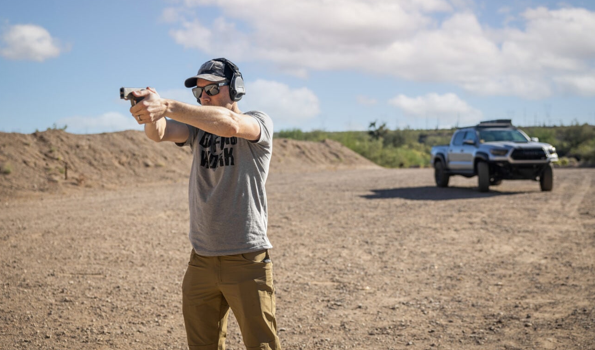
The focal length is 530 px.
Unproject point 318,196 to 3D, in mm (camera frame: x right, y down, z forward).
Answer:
(631, 645, 15901)

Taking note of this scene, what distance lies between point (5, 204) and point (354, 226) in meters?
9.87

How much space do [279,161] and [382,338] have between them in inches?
1113

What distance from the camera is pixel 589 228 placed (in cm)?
1022

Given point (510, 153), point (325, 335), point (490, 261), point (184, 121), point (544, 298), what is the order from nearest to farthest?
point (184, 121) → point (325, 335) → point (544, 298) → point (490, 261) → point (510, 153)

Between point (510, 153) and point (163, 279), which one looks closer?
point (163, 279)

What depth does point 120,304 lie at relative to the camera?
222 inches

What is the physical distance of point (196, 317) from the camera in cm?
293

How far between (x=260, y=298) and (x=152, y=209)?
33.8 ft

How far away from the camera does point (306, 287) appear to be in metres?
6.43

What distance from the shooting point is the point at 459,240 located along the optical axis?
9282mm

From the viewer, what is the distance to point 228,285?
285cm

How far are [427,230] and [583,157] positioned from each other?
3372 centimetres

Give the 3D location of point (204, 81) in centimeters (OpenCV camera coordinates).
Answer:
(-52, -53, 303)

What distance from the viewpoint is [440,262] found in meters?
7.73

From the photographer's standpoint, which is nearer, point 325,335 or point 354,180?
point 325,335

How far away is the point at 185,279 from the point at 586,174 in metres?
25.2

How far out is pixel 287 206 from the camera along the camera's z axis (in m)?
13.6

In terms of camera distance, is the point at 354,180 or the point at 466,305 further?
the point at 354,180

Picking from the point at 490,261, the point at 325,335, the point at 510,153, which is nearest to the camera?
the point at 325,335

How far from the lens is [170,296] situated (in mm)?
6000

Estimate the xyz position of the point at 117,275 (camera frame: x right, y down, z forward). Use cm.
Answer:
(-228, 128, 680)

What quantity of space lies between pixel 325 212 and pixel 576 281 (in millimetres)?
6658
